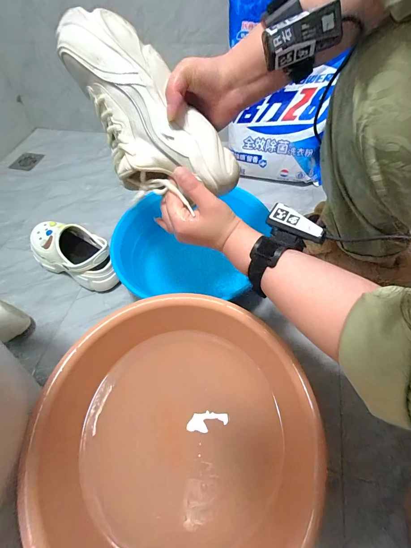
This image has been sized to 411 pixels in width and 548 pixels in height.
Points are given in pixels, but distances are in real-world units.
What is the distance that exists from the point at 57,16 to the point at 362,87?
890mm

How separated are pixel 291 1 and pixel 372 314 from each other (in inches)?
12.40

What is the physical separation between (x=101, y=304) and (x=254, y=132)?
62.1 cm

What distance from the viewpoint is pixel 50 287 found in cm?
65.5

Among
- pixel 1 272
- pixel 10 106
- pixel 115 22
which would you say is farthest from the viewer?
pixel 10 106

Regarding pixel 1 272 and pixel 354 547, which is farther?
pixel 1 272

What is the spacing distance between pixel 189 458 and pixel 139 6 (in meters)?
1.066

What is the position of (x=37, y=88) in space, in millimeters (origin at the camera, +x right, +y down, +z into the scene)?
(-626, -692, 969)

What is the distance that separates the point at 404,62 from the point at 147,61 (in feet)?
0.887

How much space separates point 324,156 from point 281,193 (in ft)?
1.103

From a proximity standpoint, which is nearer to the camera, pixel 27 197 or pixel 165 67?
pixel 165 67

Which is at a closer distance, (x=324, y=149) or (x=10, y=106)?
(x=324, y=149)

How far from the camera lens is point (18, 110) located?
1.022m

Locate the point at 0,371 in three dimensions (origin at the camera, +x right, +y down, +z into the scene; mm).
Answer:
(-456, 217, 577)

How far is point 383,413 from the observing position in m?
0.210

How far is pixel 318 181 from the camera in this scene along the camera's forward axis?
79.6cm

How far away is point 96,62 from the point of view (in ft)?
0.959

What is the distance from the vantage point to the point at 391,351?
19.1 cm

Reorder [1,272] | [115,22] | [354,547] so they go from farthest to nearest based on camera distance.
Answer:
[1,272] → [354,547] → [115,22]

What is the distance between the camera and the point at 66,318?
23.70 inches

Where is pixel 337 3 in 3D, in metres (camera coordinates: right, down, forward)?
(0.118, -0.242, 0.232)

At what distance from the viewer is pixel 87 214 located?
799mm

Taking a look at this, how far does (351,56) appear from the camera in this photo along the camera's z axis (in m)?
0.306
